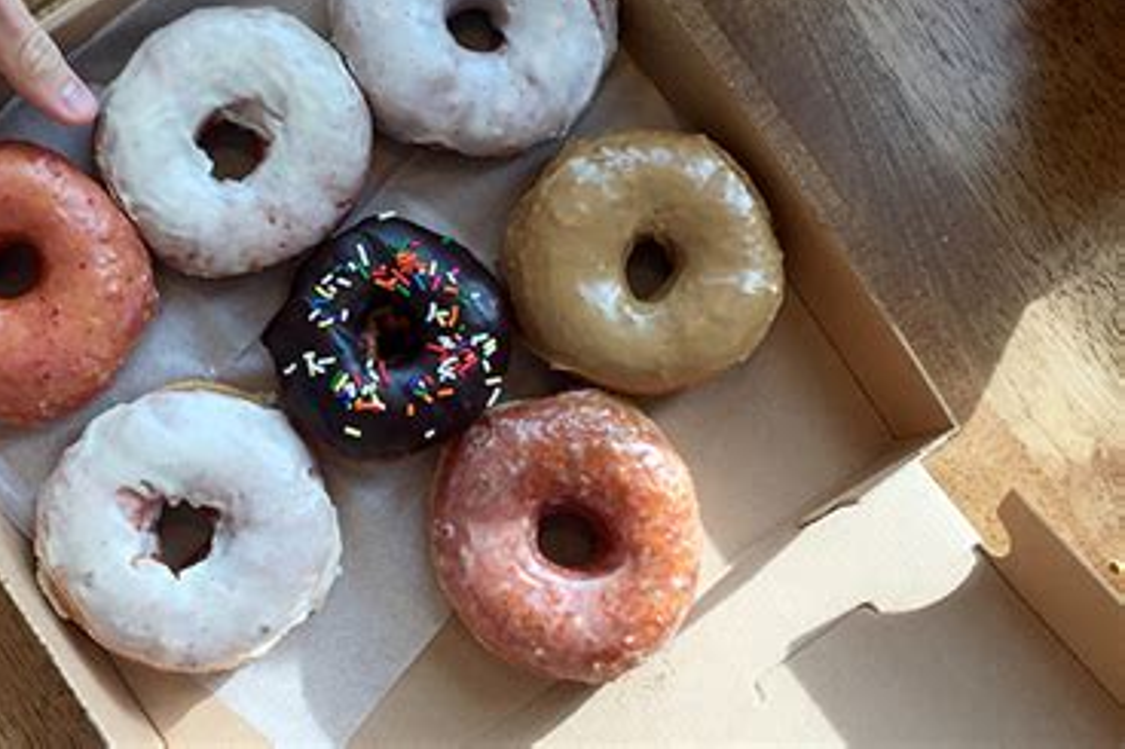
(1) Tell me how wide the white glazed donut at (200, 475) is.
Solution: Maybe 9.2 cm.
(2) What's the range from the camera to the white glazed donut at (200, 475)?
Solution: It's about 85.3 cm away.
